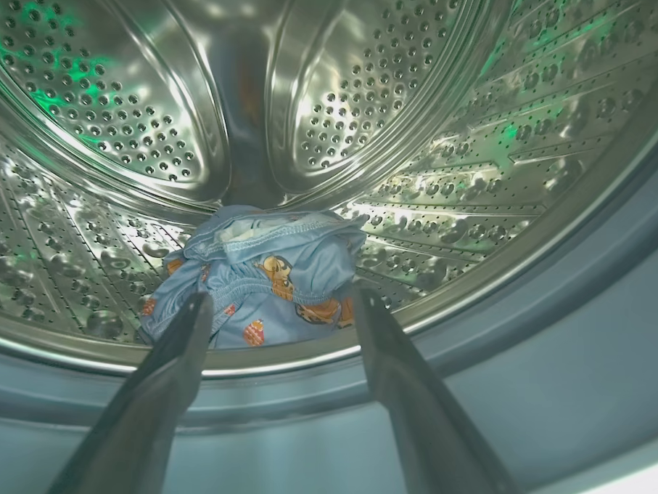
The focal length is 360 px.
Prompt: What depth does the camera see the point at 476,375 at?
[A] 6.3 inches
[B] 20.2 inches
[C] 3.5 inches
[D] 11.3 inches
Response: A

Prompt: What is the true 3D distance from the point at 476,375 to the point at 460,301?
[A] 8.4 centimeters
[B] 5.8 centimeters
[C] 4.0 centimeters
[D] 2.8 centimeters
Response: C

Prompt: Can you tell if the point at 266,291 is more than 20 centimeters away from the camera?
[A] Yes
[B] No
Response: A

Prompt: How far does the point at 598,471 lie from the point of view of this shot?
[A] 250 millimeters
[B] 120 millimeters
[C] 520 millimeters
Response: B

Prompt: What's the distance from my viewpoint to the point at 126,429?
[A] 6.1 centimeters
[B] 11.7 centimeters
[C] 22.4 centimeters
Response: A

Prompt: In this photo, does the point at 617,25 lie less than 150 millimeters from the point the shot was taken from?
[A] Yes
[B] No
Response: B

